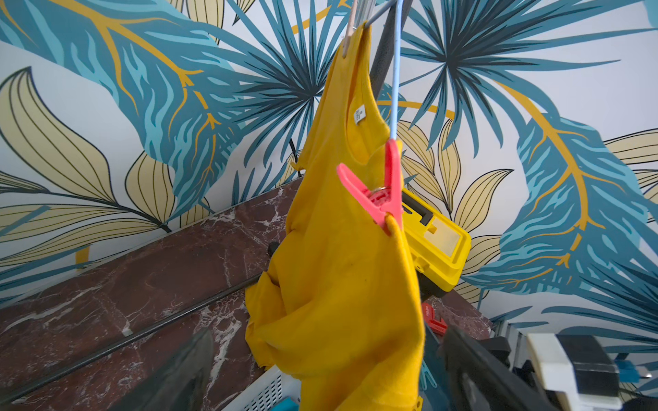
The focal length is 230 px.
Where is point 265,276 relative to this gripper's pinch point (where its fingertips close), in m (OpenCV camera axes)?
(-0.133, 0.092, 0.389)

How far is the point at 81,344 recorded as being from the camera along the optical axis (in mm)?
380

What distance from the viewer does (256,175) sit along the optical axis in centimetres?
69.2

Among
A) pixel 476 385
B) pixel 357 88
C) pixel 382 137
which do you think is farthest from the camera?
pixel 357 88

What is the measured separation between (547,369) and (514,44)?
516mm

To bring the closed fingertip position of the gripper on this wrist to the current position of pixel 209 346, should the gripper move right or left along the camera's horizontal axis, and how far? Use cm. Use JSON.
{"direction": "left", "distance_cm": 4.8}

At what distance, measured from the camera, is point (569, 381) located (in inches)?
7.10

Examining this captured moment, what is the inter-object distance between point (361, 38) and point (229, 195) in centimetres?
54.5

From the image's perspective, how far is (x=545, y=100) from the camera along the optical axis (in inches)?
17.22

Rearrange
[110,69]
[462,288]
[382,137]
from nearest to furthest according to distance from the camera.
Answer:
[382,137]
[110,69]
[462,288]

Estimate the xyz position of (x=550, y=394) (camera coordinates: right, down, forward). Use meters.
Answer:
(0.203, 0.162, 0.210)

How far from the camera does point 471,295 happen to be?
2.239 feet

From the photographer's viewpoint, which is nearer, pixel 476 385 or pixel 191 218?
pixel 476 385

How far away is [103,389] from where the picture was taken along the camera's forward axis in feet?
1.158

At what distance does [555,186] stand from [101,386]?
2.873ft

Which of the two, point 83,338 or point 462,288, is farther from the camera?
point 462,288

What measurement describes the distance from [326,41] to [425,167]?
40.8 centimetres

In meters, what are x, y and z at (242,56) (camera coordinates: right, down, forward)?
(-0.175, -0.282, 0.467)

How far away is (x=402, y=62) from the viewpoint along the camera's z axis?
1.931ft

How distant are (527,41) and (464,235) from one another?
38.0cm

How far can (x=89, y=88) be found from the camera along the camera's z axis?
33.4 centimetres

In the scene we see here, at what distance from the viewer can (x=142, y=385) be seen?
0.066 m

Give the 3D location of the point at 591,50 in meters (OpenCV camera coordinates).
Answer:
(0.437, -0.239, 0.381)

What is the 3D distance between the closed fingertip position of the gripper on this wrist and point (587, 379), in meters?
0.225

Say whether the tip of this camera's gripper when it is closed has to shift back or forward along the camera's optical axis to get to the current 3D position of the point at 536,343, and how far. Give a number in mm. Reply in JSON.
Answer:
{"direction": "forward", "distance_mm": 108}

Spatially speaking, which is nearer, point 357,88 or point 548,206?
point 357,88

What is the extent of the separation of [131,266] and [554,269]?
0.926 m
